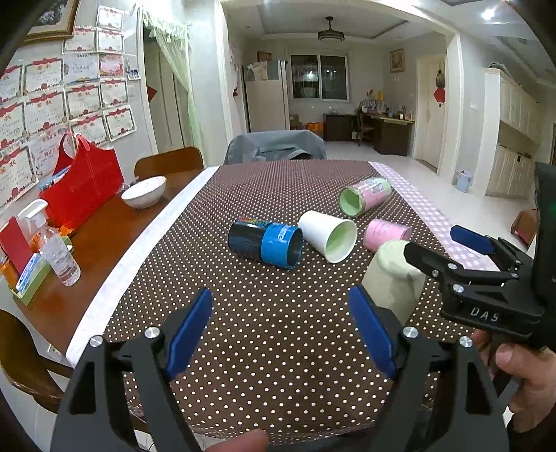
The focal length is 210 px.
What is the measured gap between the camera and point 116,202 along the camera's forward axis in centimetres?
67.1

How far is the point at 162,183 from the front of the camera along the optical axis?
607mm

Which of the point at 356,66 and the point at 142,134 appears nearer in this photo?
the point at 142,134

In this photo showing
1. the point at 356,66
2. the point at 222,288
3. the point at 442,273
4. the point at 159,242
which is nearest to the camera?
the point at 442,273

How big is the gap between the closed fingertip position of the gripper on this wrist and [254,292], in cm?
18.2

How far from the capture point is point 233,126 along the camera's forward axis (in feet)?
7.337

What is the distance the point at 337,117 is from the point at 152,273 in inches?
192.09

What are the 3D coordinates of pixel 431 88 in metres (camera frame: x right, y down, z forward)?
(2.694, -2.546, 2.396)

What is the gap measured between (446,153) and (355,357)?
354.9 centimetres

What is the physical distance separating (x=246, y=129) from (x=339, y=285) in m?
3.674

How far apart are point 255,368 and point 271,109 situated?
3.959 meters

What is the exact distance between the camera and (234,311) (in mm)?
275

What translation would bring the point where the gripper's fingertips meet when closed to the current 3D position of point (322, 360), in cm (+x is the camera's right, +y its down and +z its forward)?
(4.9, 11.1, 7.9)

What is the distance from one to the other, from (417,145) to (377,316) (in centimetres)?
438.7

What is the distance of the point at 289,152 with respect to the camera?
1006 millimetres

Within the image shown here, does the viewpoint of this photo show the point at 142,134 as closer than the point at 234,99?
Yes

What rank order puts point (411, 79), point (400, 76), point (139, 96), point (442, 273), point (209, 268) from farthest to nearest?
1. point (400, 76)
2. point (411, 79)
3. point (139, 96)
4. point (209, 268)
5. point (442, 273)

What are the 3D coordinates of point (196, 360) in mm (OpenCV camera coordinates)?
(-101, 156, 212)

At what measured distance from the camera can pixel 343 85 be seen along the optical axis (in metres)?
3.998

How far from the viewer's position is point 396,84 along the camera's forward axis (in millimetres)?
3224

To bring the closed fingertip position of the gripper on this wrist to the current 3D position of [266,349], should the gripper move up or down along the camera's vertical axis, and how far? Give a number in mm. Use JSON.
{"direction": "down", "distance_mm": 103}

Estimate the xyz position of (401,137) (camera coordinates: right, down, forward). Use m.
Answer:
(2.315, -1.795, 3.283)

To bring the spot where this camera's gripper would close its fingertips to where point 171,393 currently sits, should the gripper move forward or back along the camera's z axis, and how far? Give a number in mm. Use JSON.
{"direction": "back", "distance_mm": 87}

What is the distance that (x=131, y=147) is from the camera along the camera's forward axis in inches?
42.63

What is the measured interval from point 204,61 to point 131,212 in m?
2.171

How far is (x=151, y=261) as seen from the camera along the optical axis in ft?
1.206

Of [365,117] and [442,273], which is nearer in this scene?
[442,273]
